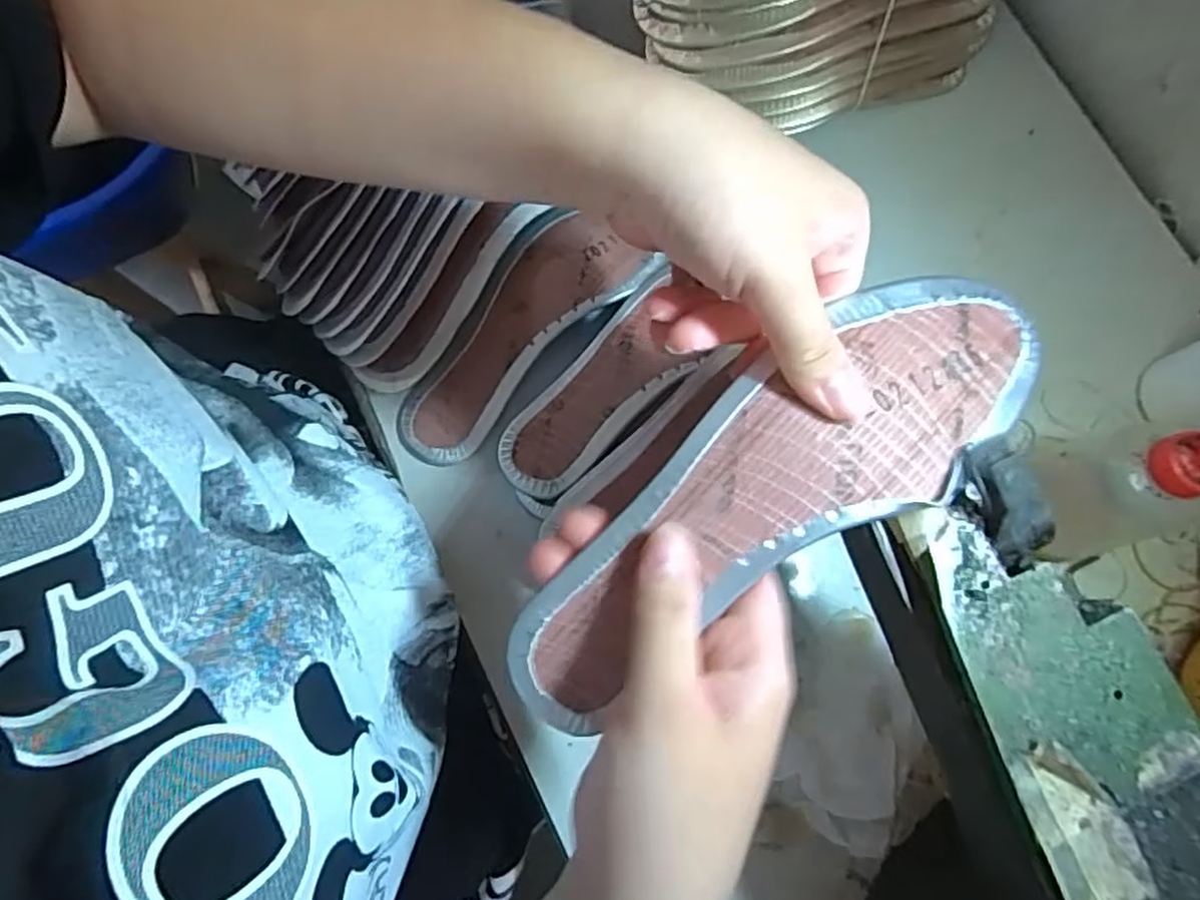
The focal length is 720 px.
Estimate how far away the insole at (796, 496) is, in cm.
26.0
